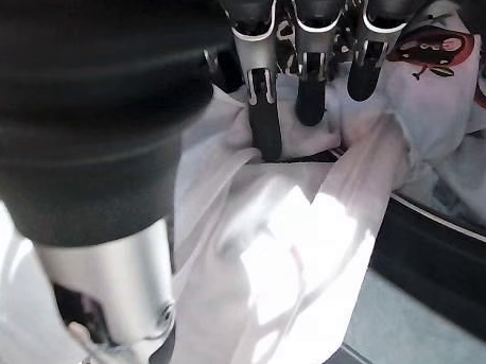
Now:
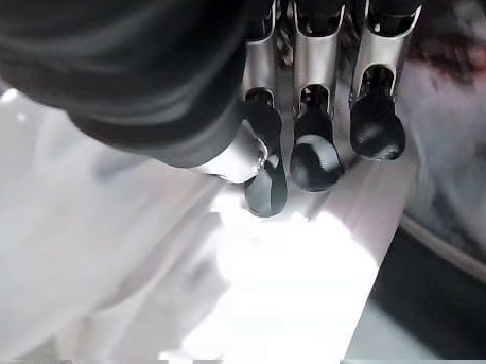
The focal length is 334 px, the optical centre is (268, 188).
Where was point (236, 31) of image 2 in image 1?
on the gripper
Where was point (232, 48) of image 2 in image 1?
on the gripper
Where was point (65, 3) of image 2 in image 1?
on the gripper
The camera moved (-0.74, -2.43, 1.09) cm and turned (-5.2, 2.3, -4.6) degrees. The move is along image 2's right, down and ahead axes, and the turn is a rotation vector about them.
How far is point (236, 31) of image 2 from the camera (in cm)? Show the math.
Same point in image 1: it moves with the camera, so can't triangulate
Depth ≈ 6.2 cm
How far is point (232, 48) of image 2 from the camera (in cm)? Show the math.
Same point in image 1: it moves with the camera, so can't triangulate
Depth ≈ 6.4 cm
